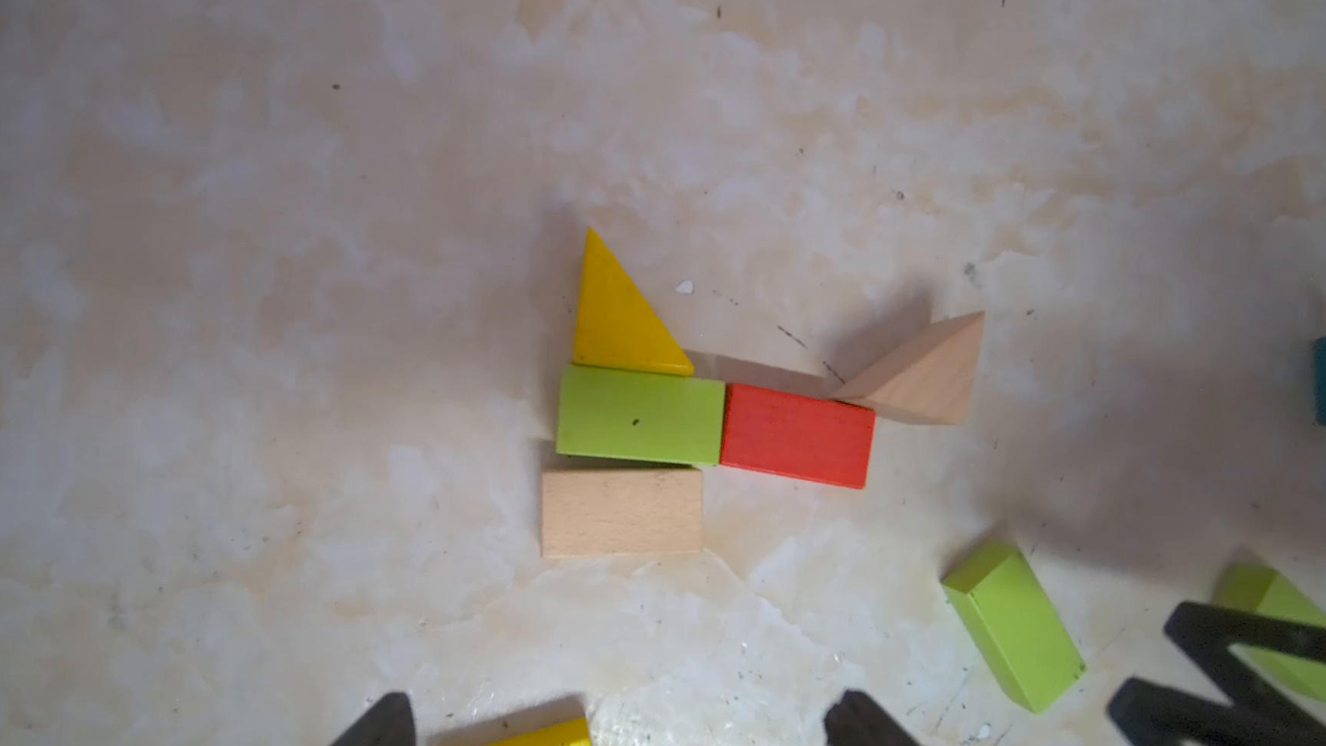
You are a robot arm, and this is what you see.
[request] How long is it, the tan block at pixel (622,513)?
[reply] I make the tan block at pixel (622,513) about 0.059 m.
[request] Using depth, how far is the yellow triangle at pixel (617,318) from the lime green block at pixel (639,414)?
[reply] About 0.034 m, straight-line.
[request] What's the distance from my viewpoint to the tan triangle at pixel (920,378)?
[reply] Approximately 0.185 m.
[request] Actual length of the red block at pixel (797,433), please.
[reply] around 0.059 m
